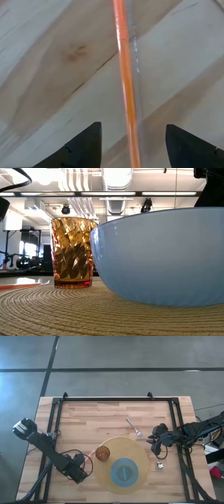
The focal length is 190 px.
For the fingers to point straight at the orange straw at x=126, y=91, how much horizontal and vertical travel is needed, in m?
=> 0.005m left, then 0.017m up.
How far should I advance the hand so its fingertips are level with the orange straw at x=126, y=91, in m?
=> About 0.023m.
